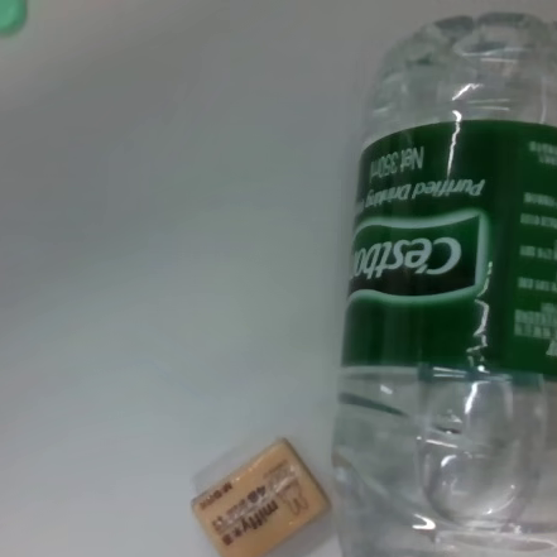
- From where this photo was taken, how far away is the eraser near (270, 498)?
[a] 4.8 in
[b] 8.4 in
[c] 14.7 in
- b
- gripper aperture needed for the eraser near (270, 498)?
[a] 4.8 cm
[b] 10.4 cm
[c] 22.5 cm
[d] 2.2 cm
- d
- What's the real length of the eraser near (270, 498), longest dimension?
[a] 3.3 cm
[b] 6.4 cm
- a
